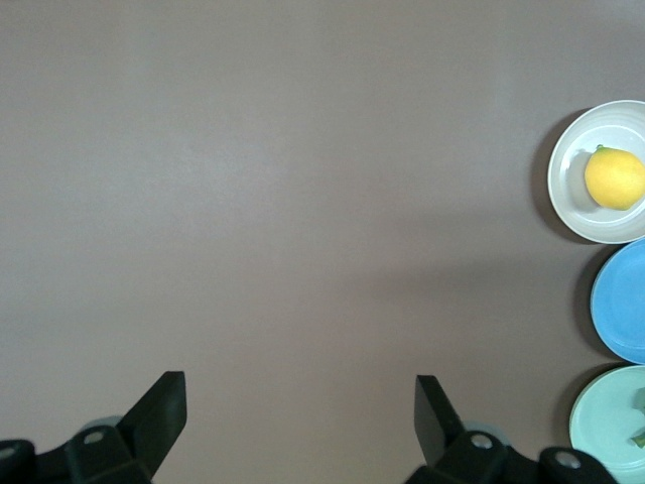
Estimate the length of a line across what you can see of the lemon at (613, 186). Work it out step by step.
Real span ≈ 7.5 cm
Endpoints: (609, 208), (621, 151)
Span in pixels = √((621 − 609)² + (208 − 151)²) = 58 px
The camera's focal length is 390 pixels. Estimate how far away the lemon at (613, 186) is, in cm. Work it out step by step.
Depth = focal length × real span / span in pixels = 390 × 7.5 / 58 = 50.4 cm
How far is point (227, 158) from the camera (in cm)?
56.2
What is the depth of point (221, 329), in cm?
59.4
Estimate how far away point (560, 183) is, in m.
0.56
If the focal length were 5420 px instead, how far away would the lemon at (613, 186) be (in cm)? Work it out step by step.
Depth = focal length × real span / span in pixels = 5420 × 7.5 / 58 = 700.9 cm
